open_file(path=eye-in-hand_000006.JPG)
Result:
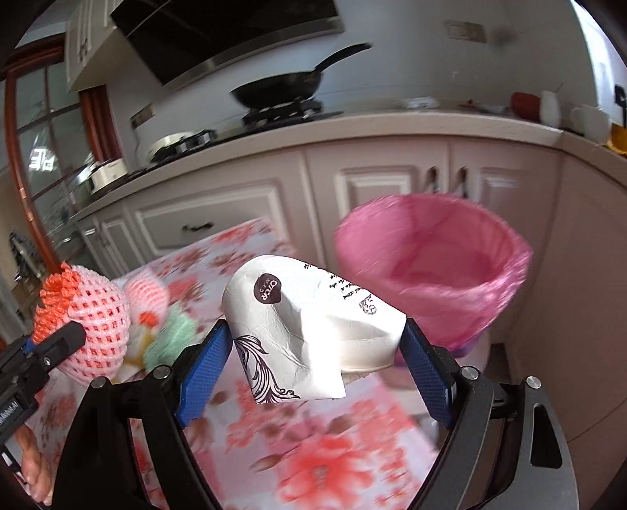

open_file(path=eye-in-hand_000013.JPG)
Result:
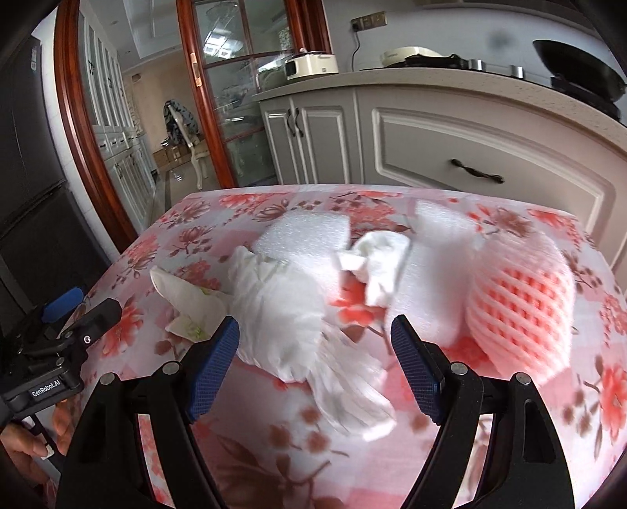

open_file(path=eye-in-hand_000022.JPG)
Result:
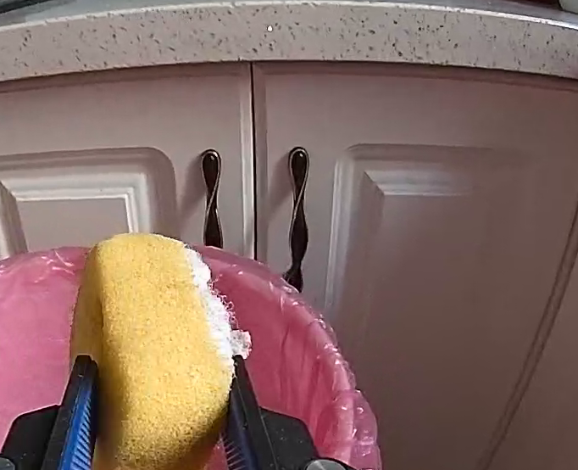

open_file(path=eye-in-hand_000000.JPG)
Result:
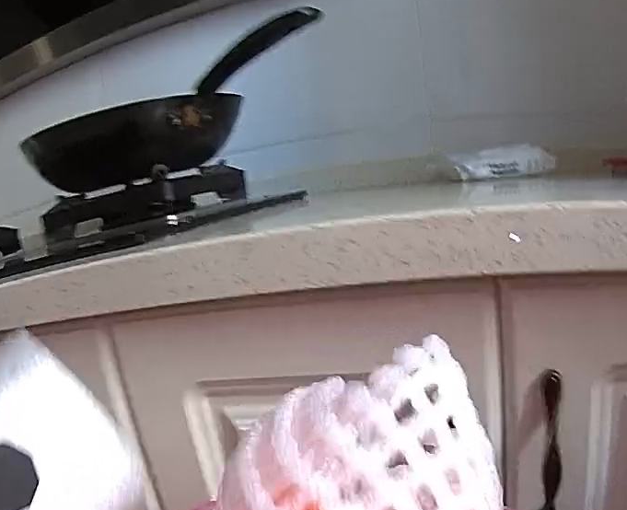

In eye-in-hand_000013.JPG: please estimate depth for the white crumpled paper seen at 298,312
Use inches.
Roughly 5.2 inches from the viewpoint.

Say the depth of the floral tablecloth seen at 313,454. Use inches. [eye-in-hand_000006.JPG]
6.1 inches, roughly.

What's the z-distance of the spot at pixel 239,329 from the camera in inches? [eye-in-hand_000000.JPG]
About 15.3 inches from the camera.

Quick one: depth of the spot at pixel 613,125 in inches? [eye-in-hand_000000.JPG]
Estimated at 30.9 inches.

